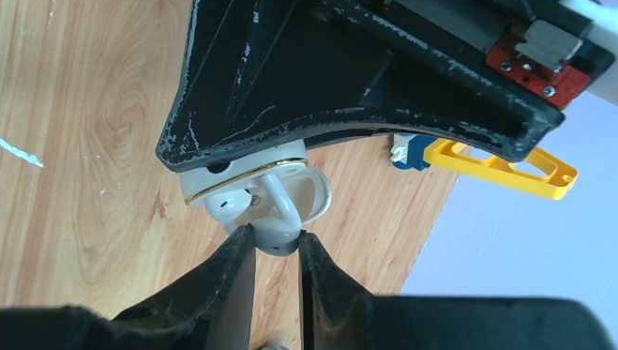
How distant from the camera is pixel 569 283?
21.52 inches

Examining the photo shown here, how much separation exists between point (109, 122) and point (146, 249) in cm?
10.5

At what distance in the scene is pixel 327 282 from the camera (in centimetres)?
9.0

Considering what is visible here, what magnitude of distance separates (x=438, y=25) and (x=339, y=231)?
1.294ft

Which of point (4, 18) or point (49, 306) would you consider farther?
point (49, 306)

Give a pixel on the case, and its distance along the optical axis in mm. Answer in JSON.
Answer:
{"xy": [245, 167], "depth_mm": 138}

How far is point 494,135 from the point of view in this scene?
0.082m

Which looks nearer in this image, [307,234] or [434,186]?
[307,234]

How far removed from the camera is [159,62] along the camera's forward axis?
0.241m

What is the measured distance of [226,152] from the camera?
132mm

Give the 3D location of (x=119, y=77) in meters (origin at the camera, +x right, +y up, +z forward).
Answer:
(-0.109, 0.056, 0.228)

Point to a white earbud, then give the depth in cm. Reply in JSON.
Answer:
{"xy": [278, 234], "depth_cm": 13.8}

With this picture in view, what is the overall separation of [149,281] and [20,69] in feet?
0.588

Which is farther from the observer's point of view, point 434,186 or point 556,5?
point 434,186

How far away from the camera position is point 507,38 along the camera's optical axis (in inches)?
3.41

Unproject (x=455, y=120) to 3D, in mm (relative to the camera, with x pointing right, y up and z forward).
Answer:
(31, 11, 86)

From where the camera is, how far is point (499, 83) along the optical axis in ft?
0.276

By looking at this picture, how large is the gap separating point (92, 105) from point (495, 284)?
0.592 metres

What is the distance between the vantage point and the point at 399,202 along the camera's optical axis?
54.6cm
